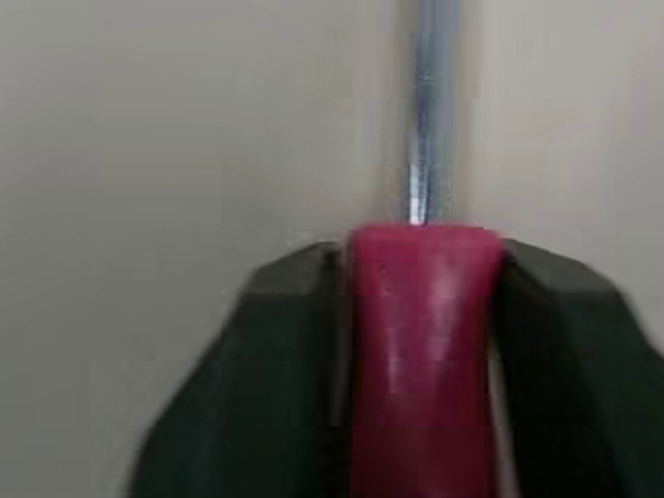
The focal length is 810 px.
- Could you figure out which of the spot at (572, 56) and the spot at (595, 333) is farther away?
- the spot at (572, 56)
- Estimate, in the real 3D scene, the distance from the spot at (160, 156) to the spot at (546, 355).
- 65 millimetres
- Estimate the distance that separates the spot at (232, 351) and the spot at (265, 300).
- 8 millimetres
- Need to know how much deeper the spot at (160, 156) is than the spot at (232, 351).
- 45 millimetres
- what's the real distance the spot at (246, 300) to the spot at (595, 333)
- 32 millimetres
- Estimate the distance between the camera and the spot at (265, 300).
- 76 millimetres
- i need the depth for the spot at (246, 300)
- 77 millimetres
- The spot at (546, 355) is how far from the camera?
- 74 millimetres
